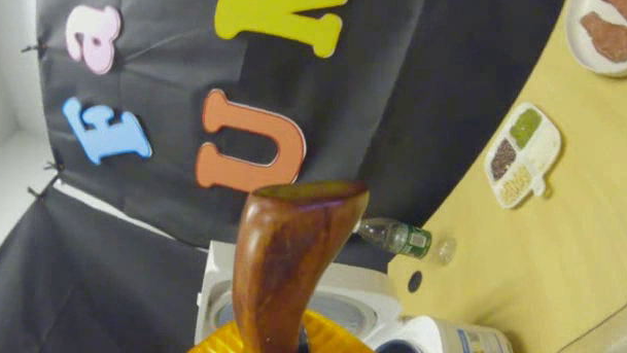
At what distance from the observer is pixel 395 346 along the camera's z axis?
0.288 m

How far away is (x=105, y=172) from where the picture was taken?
0.936 metres

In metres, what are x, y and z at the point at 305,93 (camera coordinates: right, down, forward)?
(-0.015, -0.214, 0.726)

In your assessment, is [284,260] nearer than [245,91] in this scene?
Yes

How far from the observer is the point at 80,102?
0.808 meters

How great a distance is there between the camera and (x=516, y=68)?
0.599 m

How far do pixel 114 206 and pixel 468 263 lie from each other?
109.2cm

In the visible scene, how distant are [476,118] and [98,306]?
1.373m

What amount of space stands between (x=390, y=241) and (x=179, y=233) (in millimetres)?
720

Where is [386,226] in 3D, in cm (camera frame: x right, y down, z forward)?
(13.2, 10.1, 57.4)

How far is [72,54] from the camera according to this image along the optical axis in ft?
2.350

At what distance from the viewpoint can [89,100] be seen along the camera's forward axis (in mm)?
800

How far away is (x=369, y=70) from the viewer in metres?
0.675

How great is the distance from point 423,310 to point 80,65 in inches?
44.70

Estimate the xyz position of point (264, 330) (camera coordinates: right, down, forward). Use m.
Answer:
(-0.013, 0.050, 0.083)

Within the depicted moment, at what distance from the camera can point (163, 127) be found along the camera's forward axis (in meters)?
0.814

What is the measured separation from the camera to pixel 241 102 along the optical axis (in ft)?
2.465

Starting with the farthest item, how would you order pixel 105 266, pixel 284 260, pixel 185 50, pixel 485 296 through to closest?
pixel 105 266 > pixel 185 50 > pixel 485 296 > pixel 284 260

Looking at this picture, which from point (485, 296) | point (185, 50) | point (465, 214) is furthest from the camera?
point (185, 50)

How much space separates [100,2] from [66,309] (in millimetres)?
1185

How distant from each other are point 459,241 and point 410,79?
0.392 m

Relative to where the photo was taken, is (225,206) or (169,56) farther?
(225,206)

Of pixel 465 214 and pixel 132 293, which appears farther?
pixel 132 293
